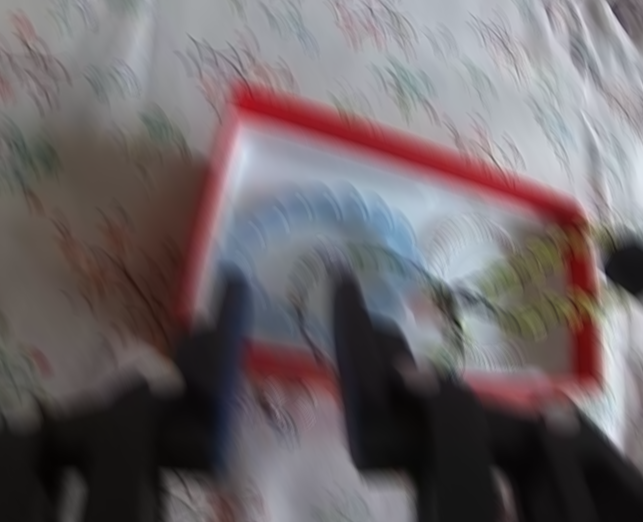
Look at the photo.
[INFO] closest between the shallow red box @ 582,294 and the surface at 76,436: surface at 76,436
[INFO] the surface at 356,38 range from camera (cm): 25.8
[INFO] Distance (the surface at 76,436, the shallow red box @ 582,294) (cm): 21.2
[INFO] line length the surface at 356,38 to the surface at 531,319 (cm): 18.7
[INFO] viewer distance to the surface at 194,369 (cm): 8.6
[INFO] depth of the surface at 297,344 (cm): 14.8
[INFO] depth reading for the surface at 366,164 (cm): 18.7
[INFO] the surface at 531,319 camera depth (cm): 19.5
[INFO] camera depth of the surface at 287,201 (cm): 16.8
